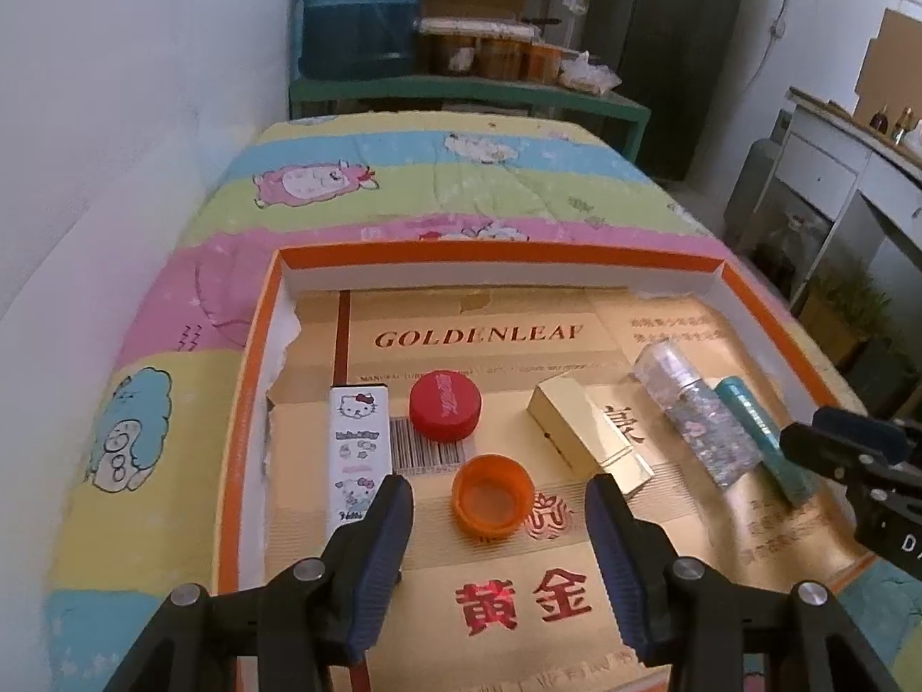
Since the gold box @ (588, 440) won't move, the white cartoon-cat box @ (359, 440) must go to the right in the image to meet it.
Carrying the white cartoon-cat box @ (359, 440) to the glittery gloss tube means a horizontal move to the right in the frame.
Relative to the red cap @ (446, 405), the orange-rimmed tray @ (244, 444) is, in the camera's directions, 7.3 centimetres to the left, 1.4 centimetres down and 3.3 centimetres back.
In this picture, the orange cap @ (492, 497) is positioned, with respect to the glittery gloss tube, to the left.
